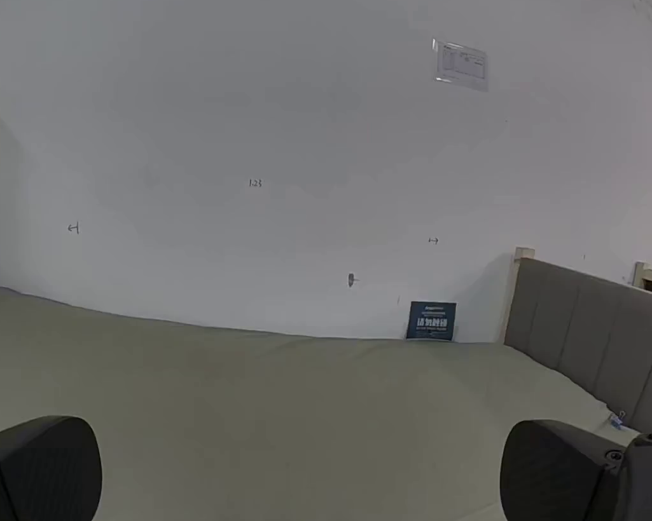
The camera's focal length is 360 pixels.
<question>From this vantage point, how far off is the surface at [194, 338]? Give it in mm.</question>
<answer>roughly 968 mm</answer>
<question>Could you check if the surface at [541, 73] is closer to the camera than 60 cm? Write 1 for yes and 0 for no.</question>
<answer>0</answer>
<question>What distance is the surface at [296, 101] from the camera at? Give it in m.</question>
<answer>roughly 1.07 m</answer>
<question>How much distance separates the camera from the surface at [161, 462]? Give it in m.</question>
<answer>roughly 0.46 m</answer>
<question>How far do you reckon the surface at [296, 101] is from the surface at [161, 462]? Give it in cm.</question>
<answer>roughly 103 cm</answer>
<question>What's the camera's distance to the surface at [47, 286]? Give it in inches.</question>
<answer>roughly 42 in</answer>
